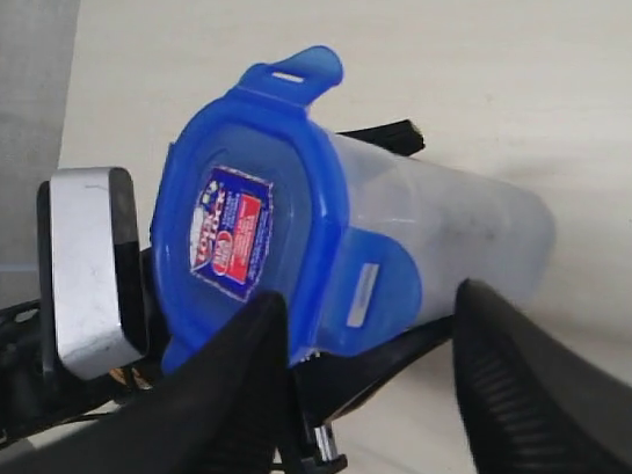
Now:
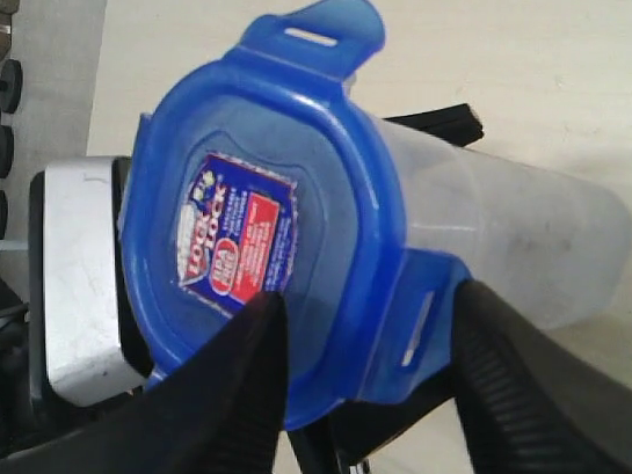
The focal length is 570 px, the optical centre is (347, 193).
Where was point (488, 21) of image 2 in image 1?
[431, 47]
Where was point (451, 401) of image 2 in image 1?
[409, 385]
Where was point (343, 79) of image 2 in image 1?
[306, 105]
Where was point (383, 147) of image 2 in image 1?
[333, 155]
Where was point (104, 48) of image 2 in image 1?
[74, 72]
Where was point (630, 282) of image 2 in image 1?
[554, 269]
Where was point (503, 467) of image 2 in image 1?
on the gripper
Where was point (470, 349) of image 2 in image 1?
on the gripper
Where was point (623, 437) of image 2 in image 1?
on the gripper
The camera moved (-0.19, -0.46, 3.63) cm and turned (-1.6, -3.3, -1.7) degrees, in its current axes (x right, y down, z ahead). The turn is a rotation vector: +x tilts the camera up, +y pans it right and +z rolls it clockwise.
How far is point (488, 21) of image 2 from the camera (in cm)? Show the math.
In image 1: (431, 47)
Lens distortion: small
Corrected for the turn = (431, 47) rotated by (1.6, 3.3, 1.7) degrees = (470, 31)
Disparity in x = 470 − 488 = -18 px
Pixels from centre = 470 − 347 = 123 px
Depth = (focal length × move right − pixels from centre × move ahead) / disparity = (570 × (-0.19) − 123 × 3.63) / (-18) = (-108.3 − 446.49) / (-18) = -554.79 / (-18) = 30.8 cm
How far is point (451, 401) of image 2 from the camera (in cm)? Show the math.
In image 1: (409, 385)
Lens distortion: small
Corrected for the turn = (409, 385) rotated by (1.6, 3.3, 1.7) degrees = (436, 371)
Disparity in y = 371 − 401 = -30 px
Pixels from centre = 371 − 193 = 178 px
Depth = (focal length × move down − pixels from centre × move ahead) / disparity = (570 × (-0.46) − 178 × 3.63) / (-30) = (-262.2 − 646.14) / (-30) = -908.34 / (-30) = 30.3 cm
